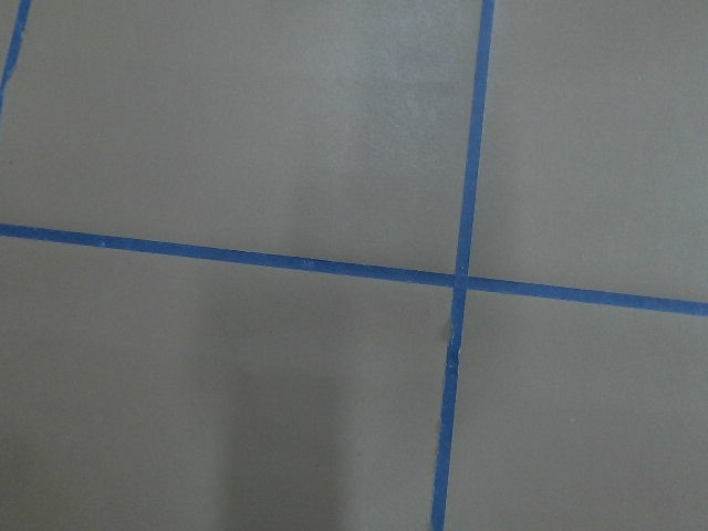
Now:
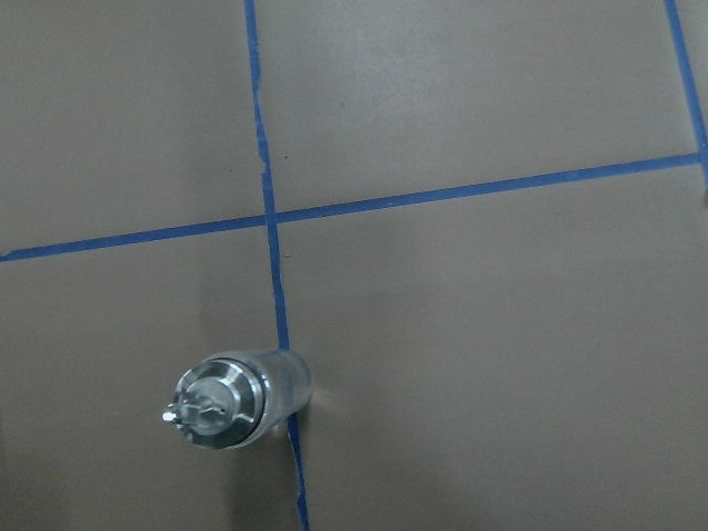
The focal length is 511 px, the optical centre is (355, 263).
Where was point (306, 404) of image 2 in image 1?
out of view
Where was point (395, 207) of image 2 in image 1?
[108, 248]
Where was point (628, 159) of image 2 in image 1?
[376, 262]
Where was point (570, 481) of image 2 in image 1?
out of view
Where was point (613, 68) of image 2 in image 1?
[393, 154]
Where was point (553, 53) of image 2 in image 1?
[333, 121]
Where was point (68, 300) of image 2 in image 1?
out of view
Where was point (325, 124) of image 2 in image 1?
[64, 136]
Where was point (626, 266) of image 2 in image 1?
[335, 382]
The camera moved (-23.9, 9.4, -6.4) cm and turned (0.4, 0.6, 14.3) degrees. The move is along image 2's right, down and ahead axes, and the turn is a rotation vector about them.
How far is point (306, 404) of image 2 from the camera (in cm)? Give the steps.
Same point in image 1: out of view, so can't triangulate
Depth ≈ 46.2 cm
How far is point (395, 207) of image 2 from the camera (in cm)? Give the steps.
Same point in image 1: (108, 248)
Lens distortion: small
Corrected for the turn = (108, 248) rotated by (-0.4, -0.6, -14.3) degrees = (106, 314)
Parallax in x = 106 − 395 = -289 px
Pixels from centre = 106 − 355 = -249 px
Depth = (focal length × move right − pixels from centre × move ahead) ÷ parallax = (511 × (-23.9) − (-249) × (-6.4)) ÷ (-289) = (-12212.9 − 1593.6) ÷ (-289) = -13806.5 ÷ (-289) = 47.8 cm
